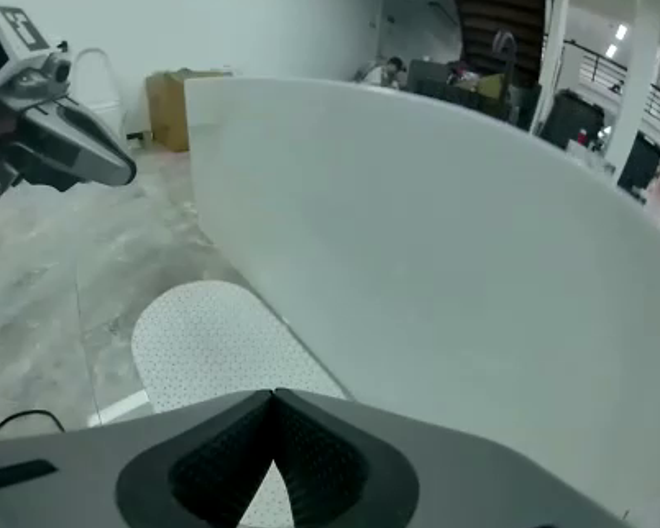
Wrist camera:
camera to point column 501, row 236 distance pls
0.263 m
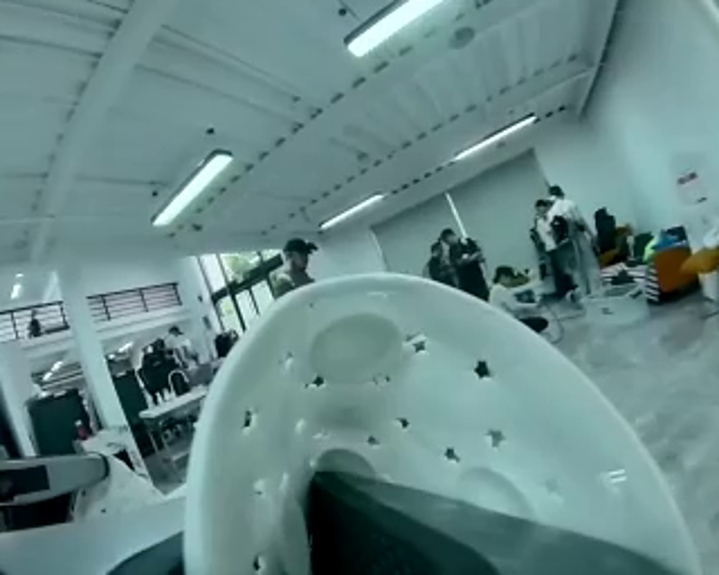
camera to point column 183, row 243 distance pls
4.241 m
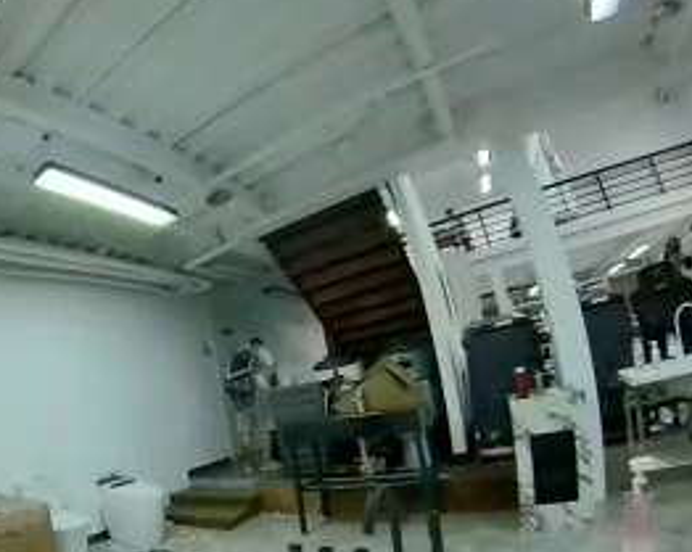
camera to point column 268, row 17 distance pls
2.072 m
